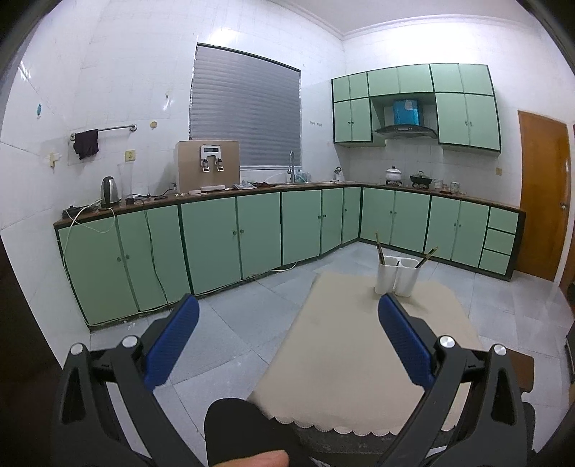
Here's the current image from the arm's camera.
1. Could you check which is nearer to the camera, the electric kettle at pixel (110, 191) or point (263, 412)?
point (263, 412)
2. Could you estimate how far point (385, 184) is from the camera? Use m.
roughly 2.95 m
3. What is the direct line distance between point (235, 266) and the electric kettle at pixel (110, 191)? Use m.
roughly 1.16 m
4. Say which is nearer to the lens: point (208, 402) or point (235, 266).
point (208, 402)
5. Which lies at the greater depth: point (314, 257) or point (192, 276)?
point (314, 257)
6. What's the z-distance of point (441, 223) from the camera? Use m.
roughly 2.03 m
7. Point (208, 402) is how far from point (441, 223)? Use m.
roughly 2.58 m
